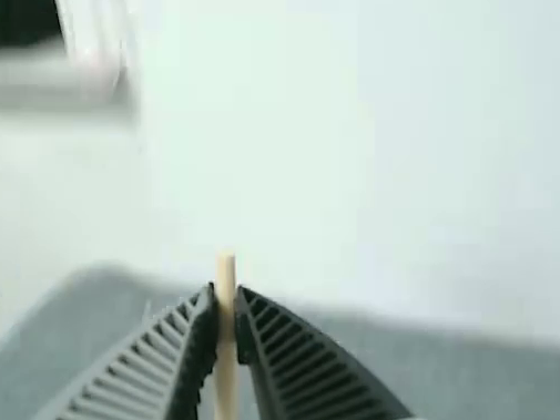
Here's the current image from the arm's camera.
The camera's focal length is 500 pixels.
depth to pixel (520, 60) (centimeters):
37.3
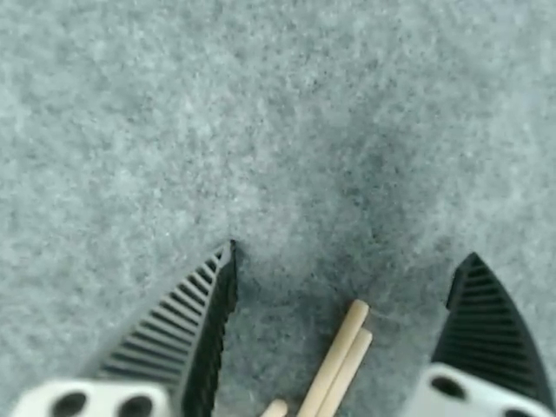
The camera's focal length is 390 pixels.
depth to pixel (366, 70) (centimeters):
13.0
